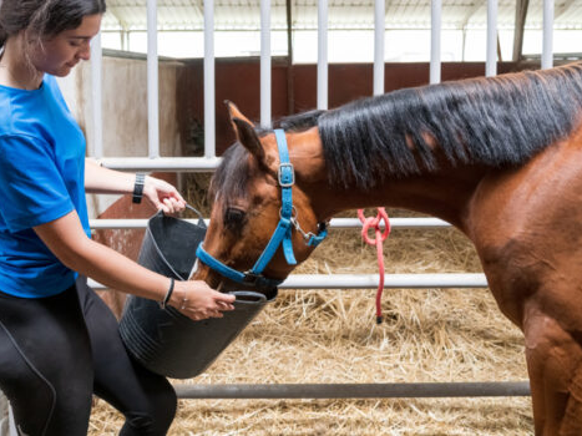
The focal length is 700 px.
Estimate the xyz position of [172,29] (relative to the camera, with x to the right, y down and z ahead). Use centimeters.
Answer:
(-175, -279, 1035)

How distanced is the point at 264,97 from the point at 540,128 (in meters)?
0.92

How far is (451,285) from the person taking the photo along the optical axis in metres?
2.09

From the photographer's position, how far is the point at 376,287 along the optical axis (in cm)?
209

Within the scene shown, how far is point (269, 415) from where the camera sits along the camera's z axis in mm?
2626

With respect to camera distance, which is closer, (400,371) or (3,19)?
(3,19)

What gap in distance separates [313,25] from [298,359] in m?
7.62

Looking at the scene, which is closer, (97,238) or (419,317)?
(97,238)

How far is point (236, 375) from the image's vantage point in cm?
292

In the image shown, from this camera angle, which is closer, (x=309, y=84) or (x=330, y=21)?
(x=309, y=84)

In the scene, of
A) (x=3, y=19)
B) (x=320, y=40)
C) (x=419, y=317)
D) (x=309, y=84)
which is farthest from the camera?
(x=309, y=84)

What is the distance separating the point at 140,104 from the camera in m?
3.74

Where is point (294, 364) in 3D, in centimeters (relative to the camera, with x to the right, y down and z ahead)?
(2, 63, 302)

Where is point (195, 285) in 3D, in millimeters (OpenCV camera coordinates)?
(-190, 134, 1385)

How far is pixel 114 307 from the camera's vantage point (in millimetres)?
3143

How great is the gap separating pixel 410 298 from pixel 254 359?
35.9 inches

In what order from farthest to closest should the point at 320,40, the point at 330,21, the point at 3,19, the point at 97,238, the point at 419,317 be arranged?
the point at 330,21 > the point at 419,317 > the point at 97,238 > the point at 320,40 > the point at 3,19

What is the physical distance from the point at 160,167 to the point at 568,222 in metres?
1.19

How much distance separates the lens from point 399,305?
3.43 m

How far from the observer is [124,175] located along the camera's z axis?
176 cm

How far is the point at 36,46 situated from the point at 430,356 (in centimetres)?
230

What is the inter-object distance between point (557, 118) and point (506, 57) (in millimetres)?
10060

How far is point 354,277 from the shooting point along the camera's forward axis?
2.16 metres
